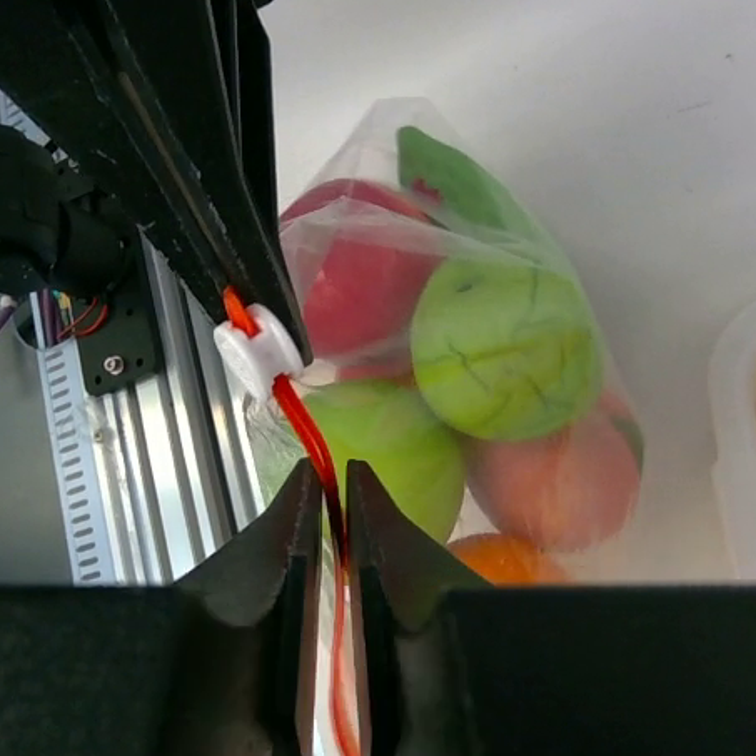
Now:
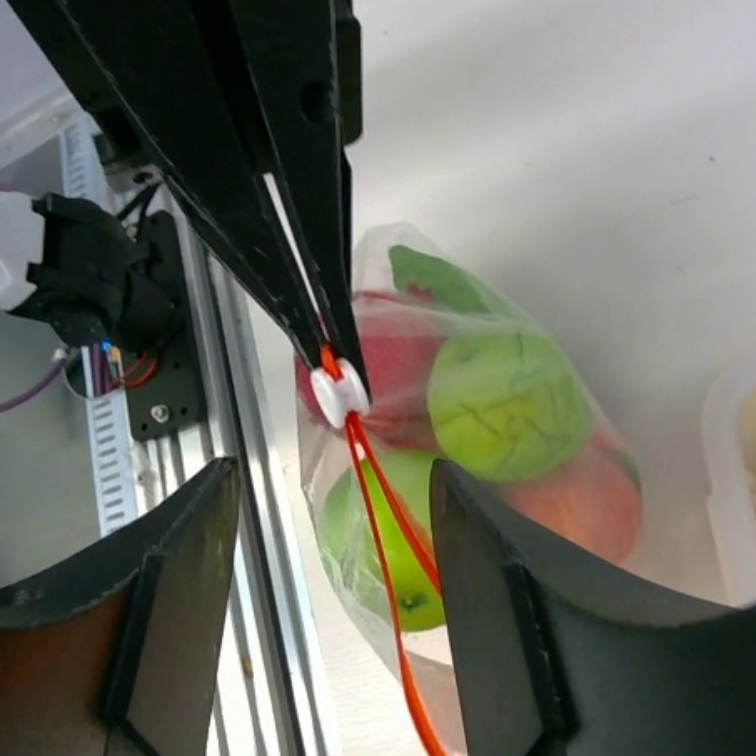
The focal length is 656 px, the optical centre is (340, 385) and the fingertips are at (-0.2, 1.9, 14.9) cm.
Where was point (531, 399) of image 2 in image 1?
[534, 352]
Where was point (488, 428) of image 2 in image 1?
[476, 379]
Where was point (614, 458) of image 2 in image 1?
[616, 422]
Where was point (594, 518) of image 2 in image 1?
[582, 494]
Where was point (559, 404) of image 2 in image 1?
[567, 361]
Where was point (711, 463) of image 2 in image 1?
[720, 423]
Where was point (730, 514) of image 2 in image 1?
[738, 485]
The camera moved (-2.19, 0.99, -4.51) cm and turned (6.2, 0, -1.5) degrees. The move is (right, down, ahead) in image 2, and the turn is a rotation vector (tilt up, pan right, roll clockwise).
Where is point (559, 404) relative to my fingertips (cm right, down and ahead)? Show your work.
Match in image 1: (567, 361)
Lens distortion: small
Corrected for the turn = (567, 361) rotated by (-6.2, 0, 1.5) degrees = (567, 438)
Parallax in y = 438 - 404 = 34 px
Pixels from centre = 438 - 385 = 53 px
Depth = (focal length * move down - pixels from centre * move ahead) / parallax = (656 * 0.99 - 53 * (-4.51)) / 34 = (649.44 - (-239.03)) / 34 = 888.47 / 34 = 26.1 cm
Right of the camera = (x - centre x) * depth / focal length = (559 - 340) * 26.1 / 656 = 8.7 cm
Down from the camera = (y - centre y) * depth / focal length = (404 - 385) * 26.1 / 656 = 0.8 cm
From the fingertips = (right, down, depth) - fingertips = (8.7, 0.8, 26.1) - (-0.2, 1.9, 14.9) = (8.9, -1.1, 11.2) cm
Between the fingers? no
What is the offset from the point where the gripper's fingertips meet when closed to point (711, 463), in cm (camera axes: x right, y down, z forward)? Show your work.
Match in image 1: (720, 423)
Lens distortion: small
Corrected for the turn = (720, 423) rotated by (-6.2, 0, 1.5) degrees = (723, 505)
Parallax in y = 505 - 463 = 42 px
Pixels from centre = 505 - 385 = 120 px
Depth = (focal length * move down - pixels from centre * move ahead) / parallax = (656 * 0.99 - 120 * (-4.51)) / 42 = (649.44 - (-541.2)) / 42 = 1190.64 / 42 = 28.3 cm
Right of the camera: about 16.2 cm
Down from the camera: about 3.4 cm
From the fingertips = (right, down, depth) - fingertips = (16.2, 3.4, 28.3) - (-0.2, 1.9, 14.9) = (16.4, 1.5, 13.4) cm
Between the fingers? no
